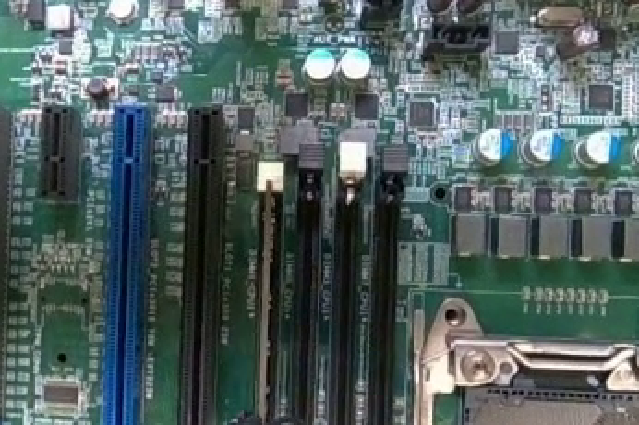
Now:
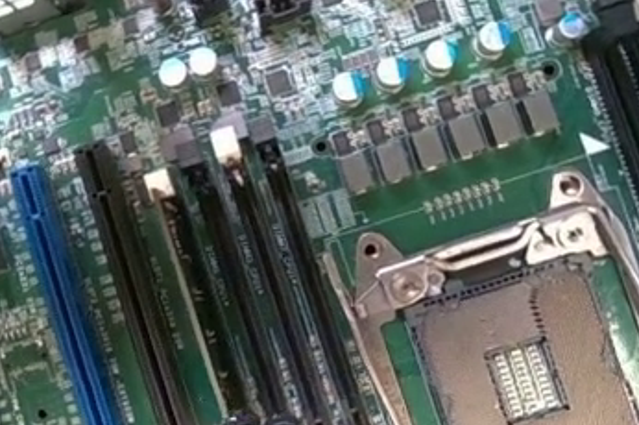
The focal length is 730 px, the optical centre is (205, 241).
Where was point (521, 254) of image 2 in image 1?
[604, 375]
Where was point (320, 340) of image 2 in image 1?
[369, 387]
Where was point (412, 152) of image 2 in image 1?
[533, 234]
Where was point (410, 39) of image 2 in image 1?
[572, 118]
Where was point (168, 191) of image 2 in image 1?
[278, 185]
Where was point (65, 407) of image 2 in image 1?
[87, 360]
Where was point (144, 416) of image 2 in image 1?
[164, 398]
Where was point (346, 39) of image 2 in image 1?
[506, 94]
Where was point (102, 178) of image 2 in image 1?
[210, 146]
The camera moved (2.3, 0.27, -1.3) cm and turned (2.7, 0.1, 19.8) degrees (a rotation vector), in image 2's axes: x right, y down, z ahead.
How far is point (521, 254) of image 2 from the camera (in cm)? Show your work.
Match in image 1: (604, 375)
Lens distortion: small
Without the rotation = (604, 375) rotated by (-2.7, -0.1, -19.8) degrees = (632, 266)
Disparity in x = 632 - 521 = 111 px
Pixels from centre = 632 - 205 = 427 px
Depth = (focal length * move right - pixels from centre * move ahead) / disparity = (730 * 2.3 - 427 * (-1.3)) / 111 = (1679 - (-555.1)) / 111 = 2234.1 / 111 = 20.1 cm
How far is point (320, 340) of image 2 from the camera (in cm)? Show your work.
Match in image 1: (369, 387)
Lens distortion: small
Without the rotation = (369, 387) rotated by (-2.7, -0.1, -19.8) degrees = (415, 358)
Disparity in x = 415 - 320 = 95 px
Pixels from centre = 415 - 205 = 210 px
Depth = (focal length * move right - pixels from centre * move ahead) / disparity = (730 * 2.3 - 210 * (-1.3)) / 95 = (1679 - (-273)) / 95 = 1952 / 95 = 20.5 cm
